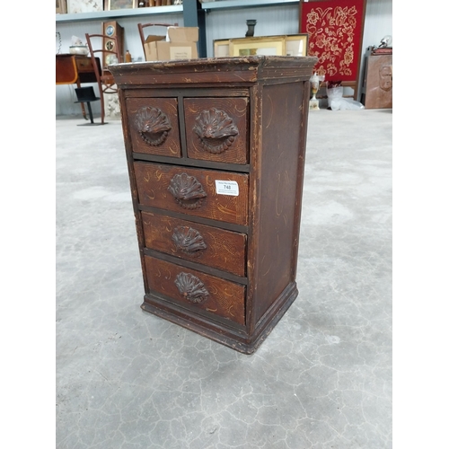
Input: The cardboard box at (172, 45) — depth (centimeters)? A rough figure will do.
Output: 469
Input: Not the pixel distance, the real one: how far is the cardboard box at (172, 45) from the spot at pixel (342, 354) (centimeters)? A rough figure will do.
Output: 307
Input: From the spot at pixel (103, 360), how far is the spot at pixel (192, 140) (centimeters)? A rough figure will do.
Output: 197
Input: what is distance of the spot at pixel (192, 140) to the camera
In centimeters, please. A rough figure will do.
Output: 394
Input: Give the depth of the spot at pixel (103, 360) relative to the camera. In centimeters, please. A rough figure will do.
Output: 434
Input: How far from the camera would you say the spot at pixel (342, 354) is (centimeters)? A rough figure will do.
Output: 432
